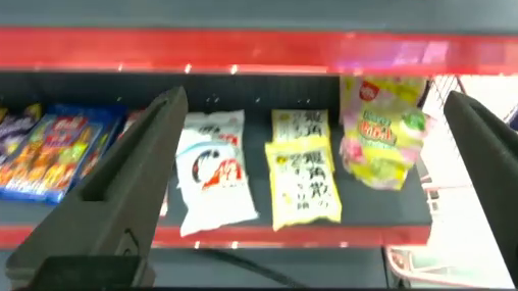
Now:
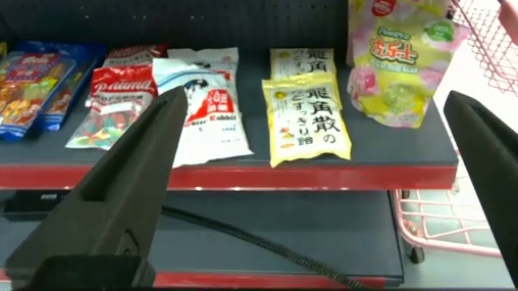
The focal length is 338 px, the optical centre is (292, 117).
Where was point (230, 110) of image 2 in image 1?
[239, 178]
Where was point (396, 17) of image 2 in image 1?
[379, 103]
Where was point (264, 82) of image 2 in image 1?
[267, 146]
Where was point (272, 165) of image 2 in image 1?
[275, 229]
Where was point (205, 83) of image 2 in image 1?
[217, 153]
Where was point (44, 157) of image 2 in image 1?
hidden
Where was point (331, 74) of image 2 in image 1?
[325, 137]
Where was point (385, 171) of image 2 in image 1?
[371, 231]
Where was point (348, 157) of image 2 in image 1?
[339, 220]
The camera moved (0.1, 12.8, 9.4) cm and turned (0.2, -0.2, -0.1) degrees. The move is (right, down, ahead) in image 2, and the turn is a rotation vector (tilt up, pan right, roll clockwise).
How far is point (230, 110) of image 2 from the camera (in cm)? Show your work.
Match in image 1: (239, 178)
Lens distortion: small
Corrected for the turn = (239, 178) rotated by (-0.2, 0.2, 0.1) degrees = (240, 179)
Shift in y = 179 - 110 = 69 px
Pixels from centre = 179 - 117 = 62 px
Depth = (focal length * move down - pixels from centre * move ahead) / shift = (338 * 12.8 - 62 * 9.4) / 69 = (4326.4 - 582.8) / 69 = 3743.6 / 69 = 54.3 cm
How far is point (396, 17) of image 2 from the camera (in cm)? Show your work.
Match in image 1: (379, 103)
Lens distortion: small
Corrected for the turn = (379, 103) rotated by (-0.2, 0.2, 0.1) degrees = (380, 104)
Shift in y = 104 - 17 = 87 px
Pixels from centre = 104 - 117 = -13 px
Depth = (focal length * move down - pixels from centre * move ahead) / shift = (338 * 12.8 - (-13) * 9.4) / 87 = (4326.4 - (-122.2)) / 87 = 4448.6 / 87 = 51.1 cm
